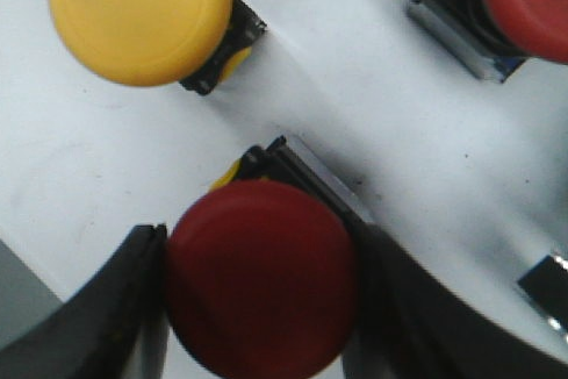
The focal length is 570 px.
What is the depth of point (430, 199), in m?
0.188
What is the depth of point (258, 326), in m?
0.106
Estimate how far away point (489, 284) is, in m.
0.189
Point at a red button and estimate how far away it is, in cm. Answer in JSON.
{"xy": [260, 291], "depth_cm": 10.7}
